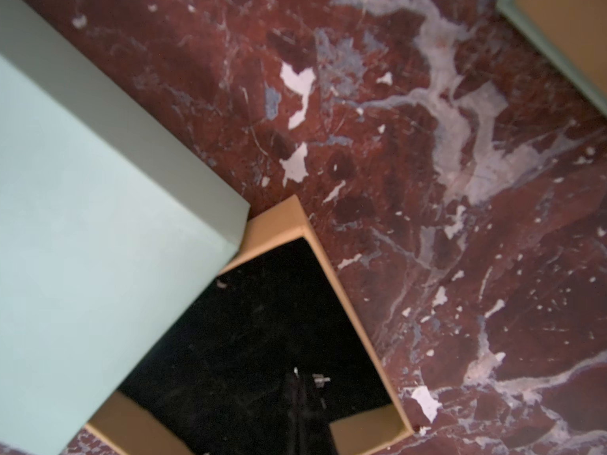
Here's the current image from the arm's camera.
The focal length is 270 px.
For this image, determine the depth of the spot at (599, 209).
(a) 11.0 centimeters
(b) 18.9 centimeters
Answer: (a) 11.0 centimeters
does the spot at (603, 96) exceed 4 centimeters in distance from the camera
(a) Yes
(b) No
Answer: (a) Yes
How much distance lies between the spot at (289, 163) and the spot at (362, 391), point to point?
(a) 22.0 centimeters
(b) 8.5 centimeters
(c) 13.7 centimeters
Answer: (b) 8.5 centimeters
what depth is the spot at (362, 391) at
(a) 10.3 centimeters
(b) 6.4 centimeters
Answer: (a) 10.3 centimeters
